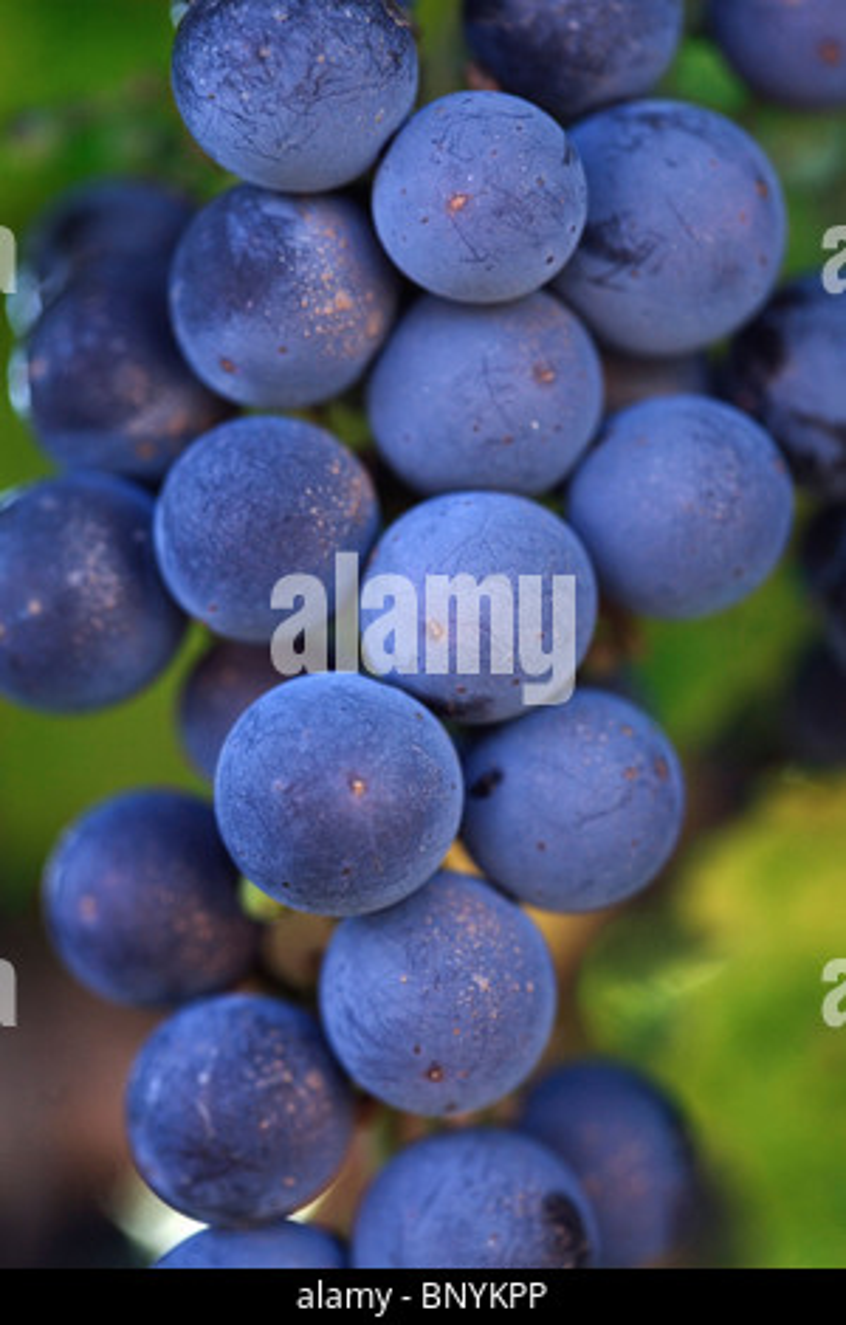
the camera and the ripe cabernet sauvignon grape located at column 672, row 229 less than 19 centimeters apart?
Yes.
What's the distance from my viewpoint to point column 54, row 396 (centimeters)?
11.9 centimeters.
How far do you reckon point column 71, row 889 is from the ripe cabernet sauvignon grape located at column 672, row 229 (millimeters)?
50 millimeters.
